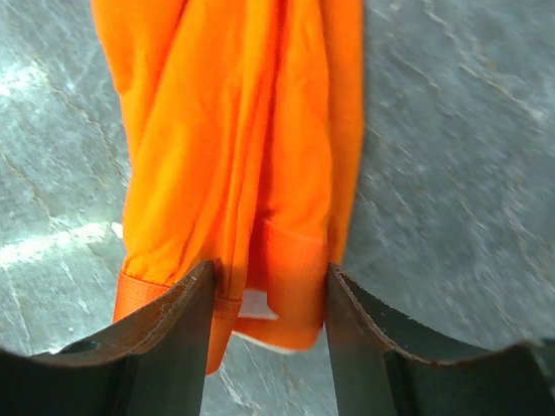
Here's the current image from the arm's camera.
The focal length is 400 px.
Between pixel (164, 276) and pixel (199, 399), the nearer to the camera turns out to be pixel (199, 399).
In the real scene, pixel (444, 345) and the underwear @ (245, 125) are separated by 0.088 metres, point to point.
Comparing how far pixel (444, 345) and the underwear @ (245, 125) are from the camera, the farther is the underwear @ (245, 125).
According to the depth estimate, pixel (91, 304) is 0.200 metres from the camera.
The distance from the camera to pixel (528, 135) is 0.138 metres.
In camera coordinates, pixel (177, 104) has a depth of 0.128 metres.
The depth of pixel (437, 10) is 0.133 metres.
